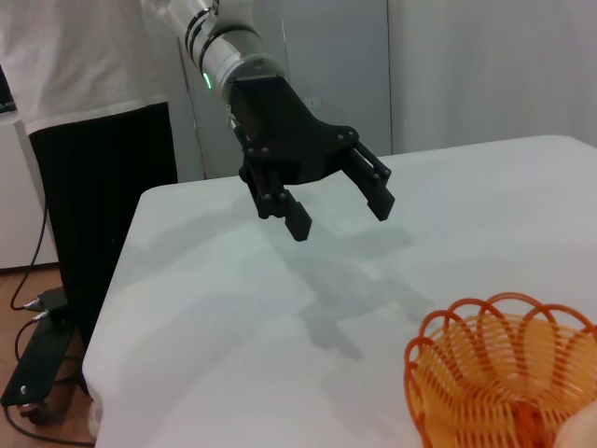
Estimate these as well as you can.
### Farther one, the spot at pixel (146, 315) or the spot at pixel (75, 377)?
The spot at pixel (75, 377).

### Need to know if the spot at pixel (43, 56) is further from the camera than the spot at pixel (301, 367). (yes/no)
Yes.

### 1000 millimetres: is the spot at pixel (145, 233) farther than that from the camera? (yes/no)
No.

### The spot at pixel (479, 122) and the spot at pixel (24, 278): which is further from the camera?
The spot at pixel (24, 278).

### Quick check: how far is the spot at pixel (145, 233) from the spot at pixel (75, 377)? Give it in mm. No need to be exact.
About 807 millimetres.

